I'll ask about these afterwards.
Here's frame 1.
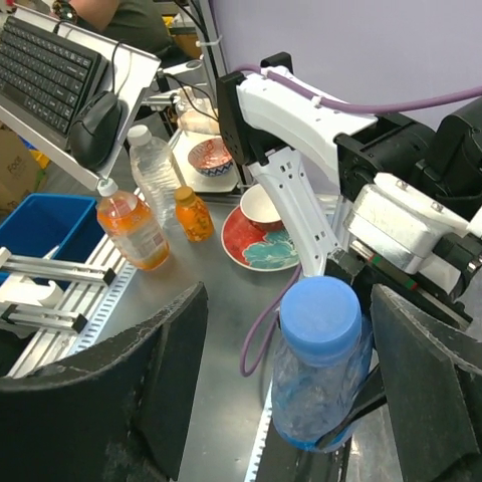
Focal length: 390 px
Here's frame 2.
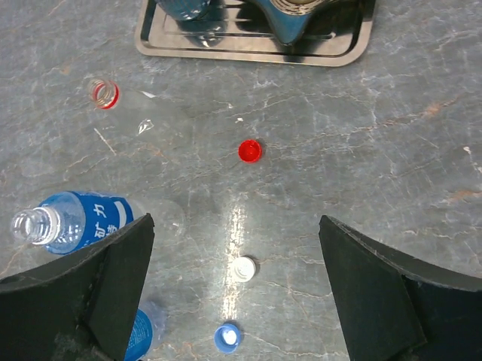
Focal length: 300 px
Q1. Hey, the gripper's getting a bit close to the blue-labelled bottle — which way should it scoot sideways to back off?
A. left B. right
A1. B

